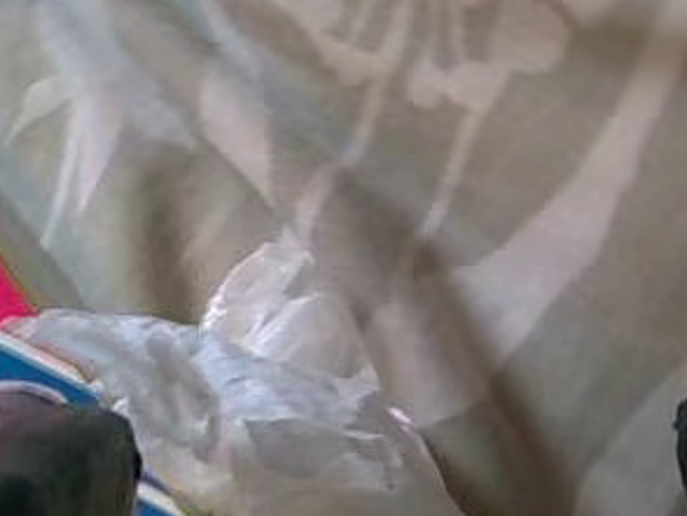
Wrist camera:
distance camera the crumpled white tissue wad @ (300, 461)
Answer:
I'd say 126 mm.
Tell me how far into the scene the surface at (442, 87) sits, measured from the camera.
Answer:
It's 144 mm away.
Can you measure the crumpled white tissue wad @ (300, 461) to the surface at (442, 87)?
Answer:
I get 60 mm.
